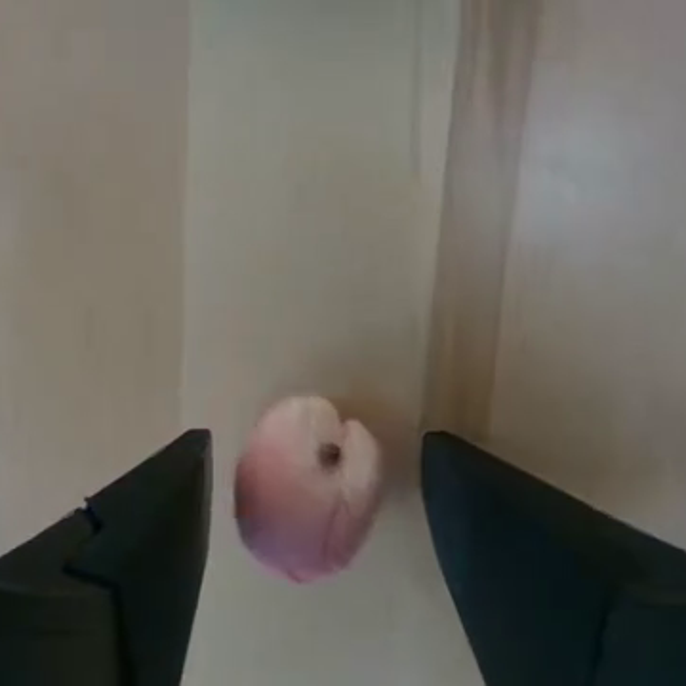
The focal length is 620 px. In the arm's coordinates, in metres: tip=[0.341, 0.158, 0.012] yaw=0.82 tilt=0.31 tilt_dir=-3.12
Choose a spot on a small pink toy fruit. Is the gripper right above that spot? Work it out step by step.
Small pink toy fruit: at (309, 484)
Going straight down, the gripper lands at: (319, 460)
Error right in the image ≈ -0.001 m
Error up in the image ≈ -0.001 m
Image right, in the arm's axes = (cos(yaw), sin(yaw)) = (cos(0.82), sin(0.82)) = (0.682, 0.731)
Image up, in the arm's axes = (-sin(yaw), cos(yaw)) = (-0.731, 0.682)
Move = error right × image right + error up × image up = -0.001 × (0.682, 0.731) + (-0.001) × (-0.731, 0.682) = (0.000, -0.001) m
Goal = tip + move = (0.341, 0.158) + (0.000, -0.001) = (0.341, 0.157) m
Length of the move = √(0.000² + (-0.001)²) = 0.001 m
Lined up (within 0.02 m)? 0.001 < 0.02, so yes
